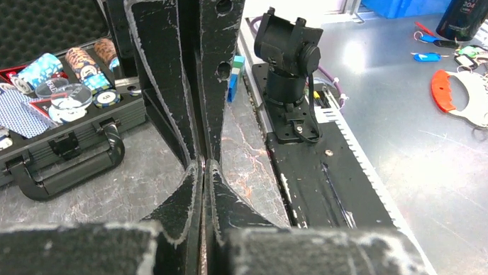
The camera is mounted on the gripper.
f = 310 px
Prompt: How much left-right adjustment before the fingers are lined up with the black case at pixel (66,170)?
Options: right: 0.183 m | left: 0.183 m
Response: left: 0.183 m

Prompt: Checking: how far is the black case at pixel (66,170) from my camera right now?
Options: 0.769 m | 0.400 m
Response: 0.400 m

